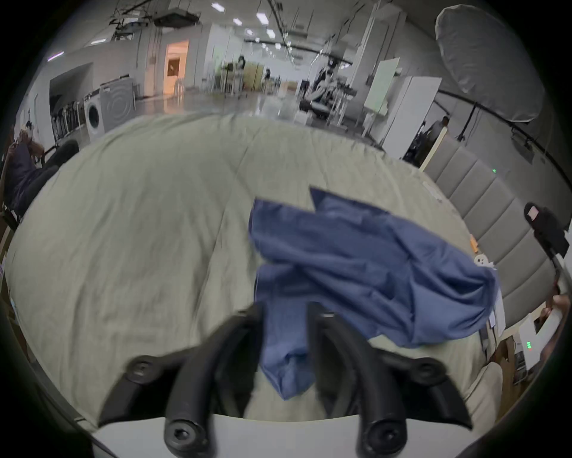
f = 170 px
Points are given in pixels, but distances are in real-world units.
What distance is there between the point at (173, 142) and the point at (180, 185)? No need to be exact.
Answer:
roughly 50 cm
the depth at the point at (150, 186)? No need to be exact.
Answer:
roughly 40 cm
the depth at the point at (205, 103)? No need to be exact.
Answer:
roughly 437 cm
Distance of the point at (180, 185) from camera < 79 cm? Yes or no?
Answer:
yes
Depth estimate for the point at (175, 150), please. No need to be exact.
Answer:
roughly 57 cm
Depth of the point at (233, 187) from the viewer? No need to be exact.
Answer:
roughly 34 cm
